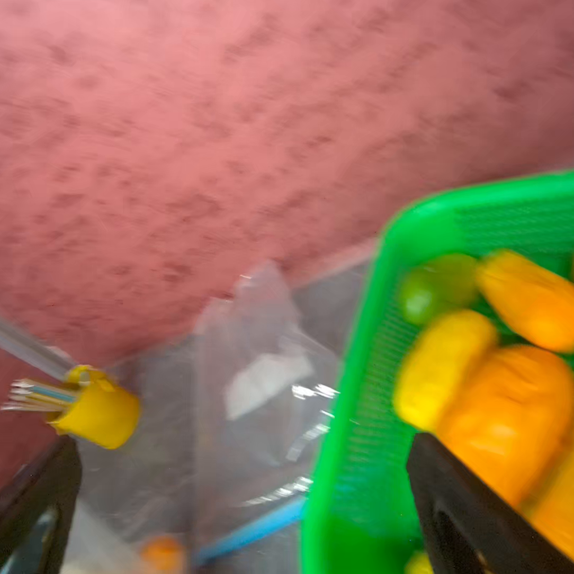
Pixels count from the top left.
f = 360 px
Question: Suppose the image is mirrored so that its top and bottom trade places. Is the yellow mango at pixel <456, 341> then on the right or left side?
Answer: right

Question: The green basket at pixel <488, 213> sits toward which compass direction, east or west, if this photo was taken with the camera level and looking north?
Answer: east

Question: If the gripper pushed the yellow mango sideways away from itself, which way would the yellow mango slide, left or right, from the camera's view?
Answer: right

